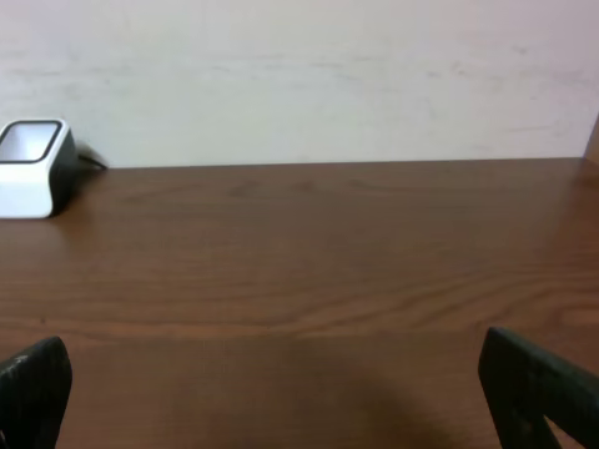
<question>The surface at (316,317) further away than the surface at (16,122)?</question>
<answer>no</answer>
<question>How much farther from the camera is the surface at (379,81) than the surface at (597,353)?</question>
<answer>approximately 24.4 centimetres</answer>
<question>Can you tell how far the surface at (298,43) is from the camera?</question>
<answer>approximately 52.0 centimetres</answer>
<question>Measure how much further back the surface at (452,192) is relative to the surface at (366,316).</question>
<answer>approximately 19.8 centimetres</answer>
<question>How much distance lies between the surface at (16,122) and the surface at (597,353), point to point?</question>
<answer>approximately 63.4 centimetres</answer>
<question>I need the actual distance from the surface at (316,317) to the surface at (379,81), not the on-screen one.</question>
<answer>approximately 36.4 centimetres</answer>
